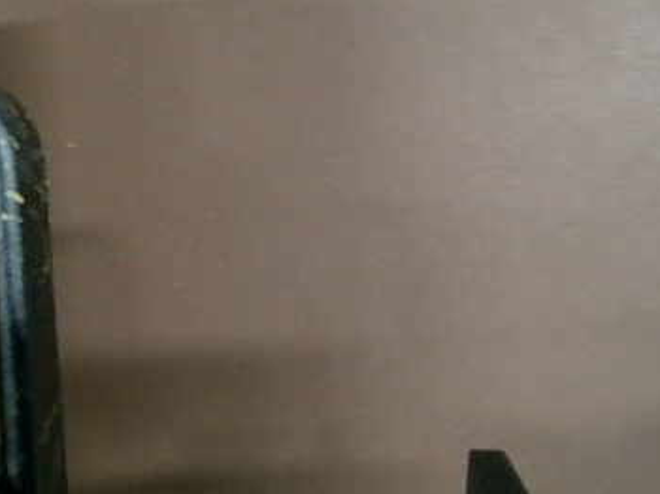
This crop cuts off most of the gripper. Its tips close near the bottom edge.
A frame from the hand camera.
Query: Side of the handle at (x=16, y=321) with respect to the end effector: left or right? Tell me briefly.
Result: Left, no doubt.
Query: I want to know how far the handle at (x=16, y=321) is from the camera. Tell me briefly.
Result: 13.5 cm or so.
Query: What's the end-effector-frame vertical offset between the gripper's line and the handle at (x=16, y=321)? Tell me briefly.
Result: You need 4.5 cm up.
